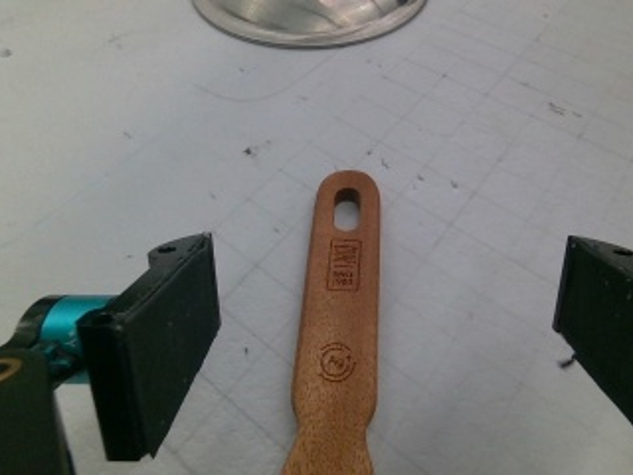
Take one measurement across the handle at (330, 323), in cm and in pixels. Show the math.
Real size ≈ 2.4 cm
Edges: (301, 321), (376, 327)
Apparent size = sqrt((376 - 301)^2 + (327 - 321)^2) = 75 px
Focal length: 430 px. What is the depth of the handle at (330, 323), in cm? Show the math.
Depth = focal length * real size / apparent size = 430 * 2.4 / 75 = 13.8 cm
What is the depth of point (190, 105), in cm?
20.5
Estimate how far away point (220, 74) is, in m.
0.22
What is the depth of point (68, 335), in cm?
7.0
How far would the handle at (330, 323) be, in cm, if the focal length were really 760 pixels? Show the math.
Depth = focal length * real size / apparent size = 760 * 2.4 / 75 = 24.3 cm
